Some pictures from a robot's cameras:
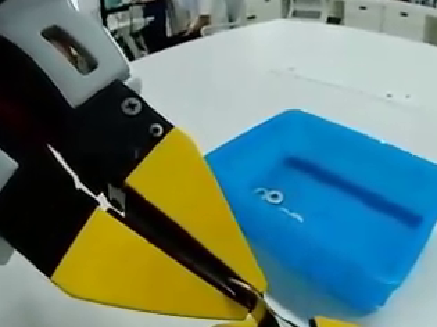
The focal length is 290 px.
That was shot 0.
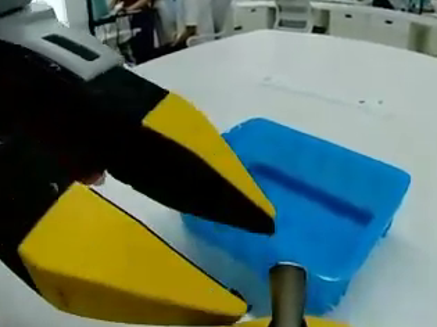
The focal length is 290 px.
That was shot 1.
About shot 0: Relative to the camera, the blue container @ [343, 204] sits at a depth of 23 cm.
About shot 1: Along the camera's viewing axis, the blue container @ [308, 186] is 27 cm out.
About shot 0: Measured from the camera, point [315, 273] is 18 cm away.
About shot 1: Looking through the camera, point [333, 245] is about 21 cm away.
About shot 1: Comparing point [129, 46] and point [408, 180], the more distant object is point [129, 46].
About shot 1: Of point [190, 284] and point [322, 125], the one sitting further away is point [322, 125].
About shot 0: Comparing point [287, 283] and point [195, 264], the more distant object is point [287, 283].
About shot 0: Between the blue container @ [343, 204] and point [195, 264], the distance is 20 cm.
